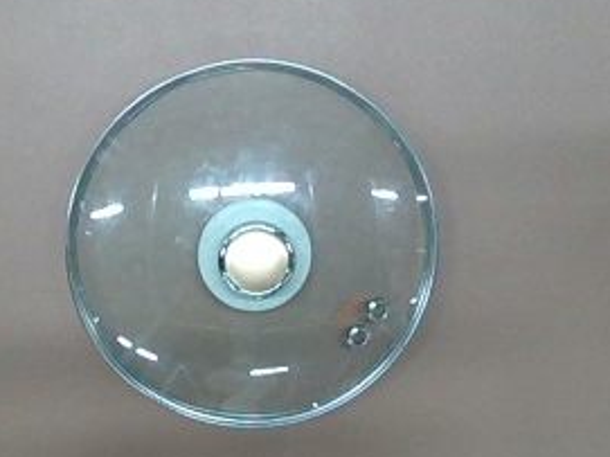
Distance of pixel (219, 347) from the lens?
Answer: ~57.0 cm
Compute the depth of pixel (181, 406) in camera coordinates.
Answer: ~56.7 cm
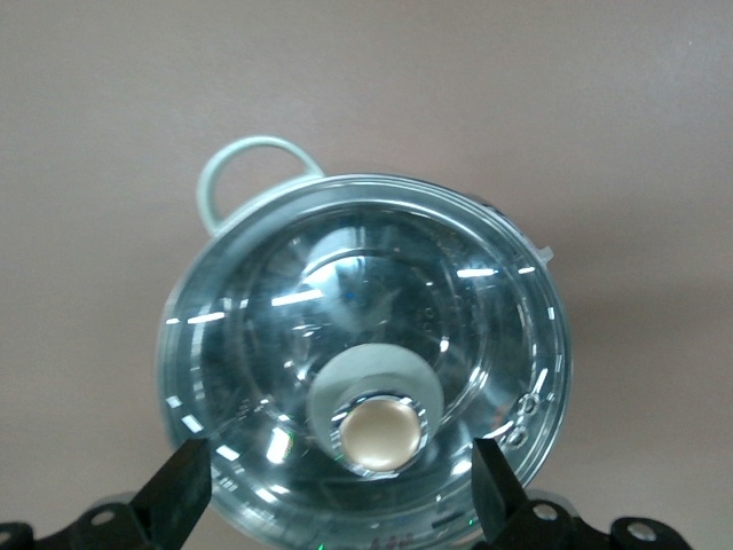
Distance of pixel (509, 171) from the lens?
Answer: ~37.0 cm
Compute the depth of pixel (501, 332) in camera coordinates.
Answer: ~27.0 cm
